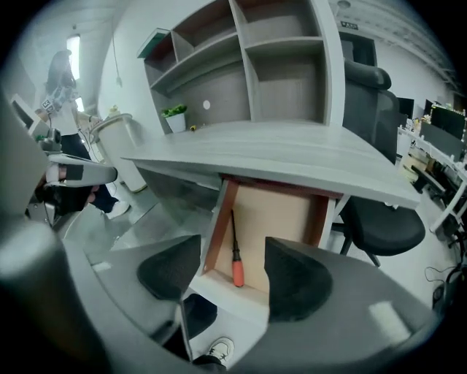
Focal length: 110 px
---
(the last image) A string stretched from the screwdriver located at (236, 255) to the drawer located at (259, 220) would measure 91 mm.
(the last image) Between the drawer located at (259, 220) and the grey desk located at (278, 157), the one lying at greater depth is the drawer.
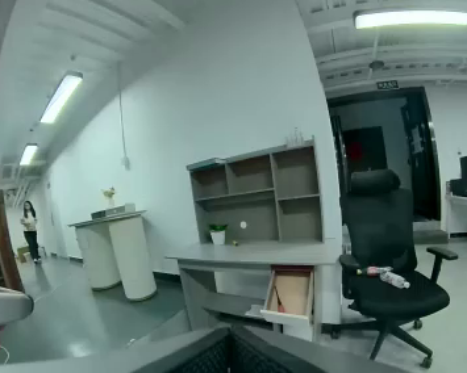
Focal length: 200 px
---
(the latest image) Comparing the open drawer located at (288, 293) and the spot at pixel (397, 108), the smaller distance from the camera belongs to the open drawer located at (288, 293).
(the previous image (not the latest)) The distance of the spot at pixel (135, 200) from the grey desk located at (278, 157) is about 1209 mm.
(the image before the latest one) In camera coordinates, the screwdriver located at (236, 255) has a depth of 207 mm.
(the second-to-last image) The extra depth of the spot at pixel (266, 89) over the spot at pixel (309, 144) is 213 mm.
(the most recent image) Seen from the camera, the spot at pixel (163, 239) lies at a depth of 1781 mm.
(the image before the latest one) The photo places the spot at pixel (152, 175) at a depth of 610 mm.
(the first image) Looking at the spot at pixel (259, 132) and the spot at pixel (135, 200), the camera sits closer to the spot at pixel (259, 132).
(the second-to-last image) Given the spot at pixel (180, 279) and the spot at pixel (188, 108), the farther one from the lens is the spot at pixel (188, 108).
